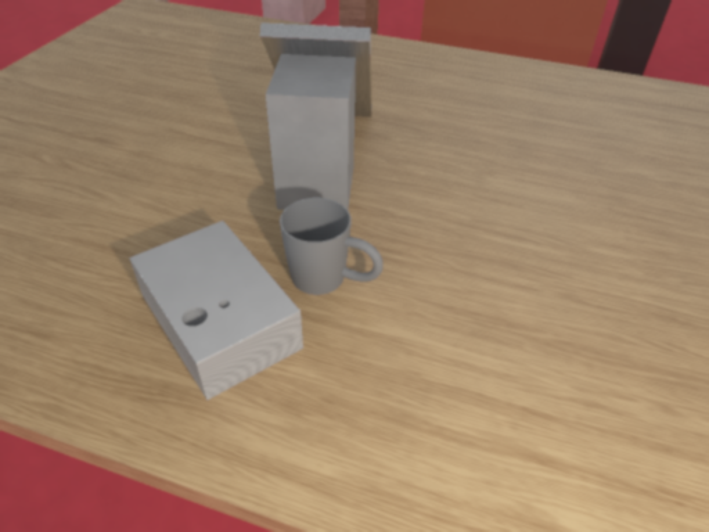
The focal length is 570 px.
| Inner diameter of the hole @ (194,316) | 2.3 cm |
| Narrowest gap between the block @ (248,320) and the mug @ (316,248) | 3.2 cm |
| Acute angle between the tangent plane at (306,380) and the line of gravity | 90° |
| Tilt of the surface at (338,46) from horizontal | 50° |
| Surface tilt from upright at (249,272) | 90° |
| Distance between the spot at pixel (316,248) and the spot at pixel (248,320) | 9.8 cm |
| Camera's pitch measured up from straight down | 46° |
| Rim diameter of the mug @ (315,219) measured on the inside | 6.8 cm |
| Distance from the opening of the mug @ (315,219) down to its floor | 7.7 cm |
